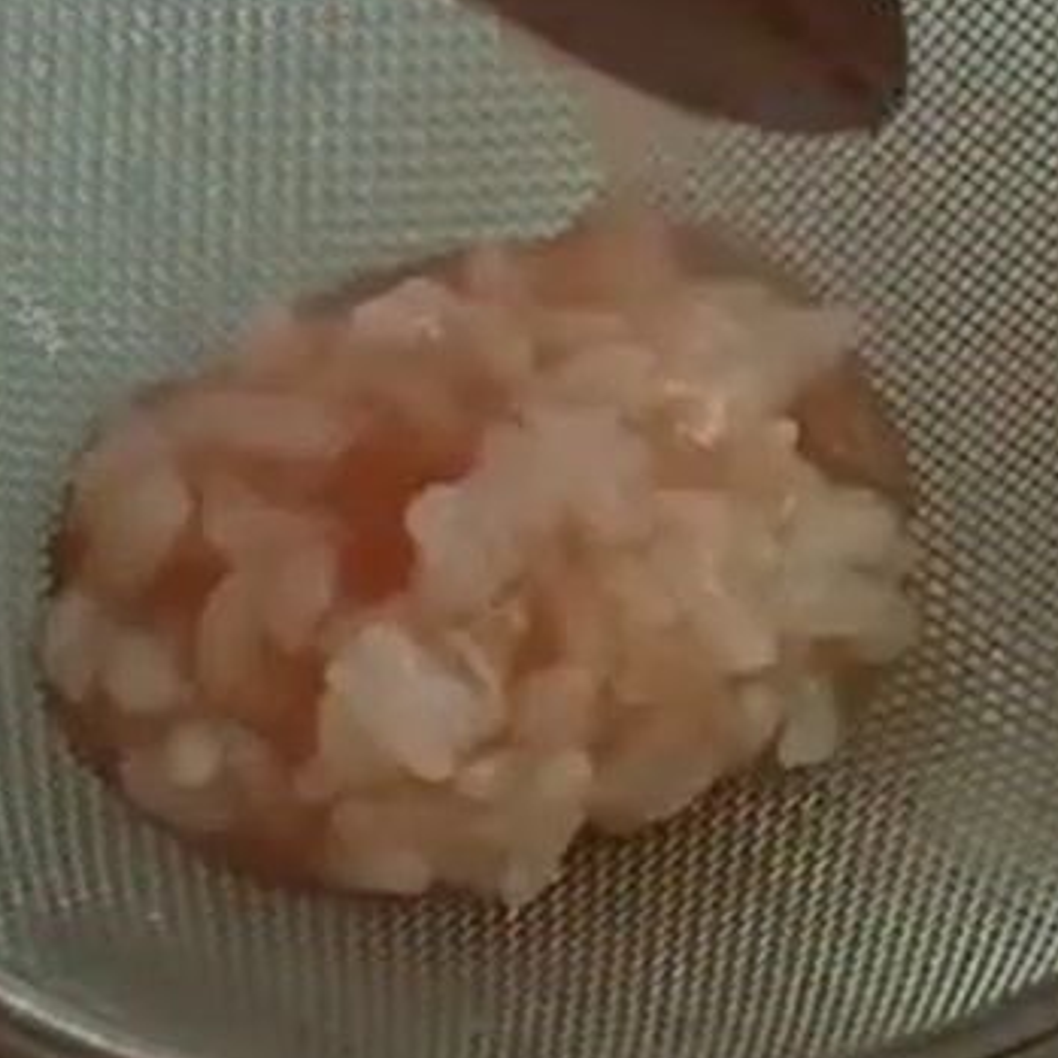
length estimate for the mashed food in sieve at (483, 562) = 70mm.
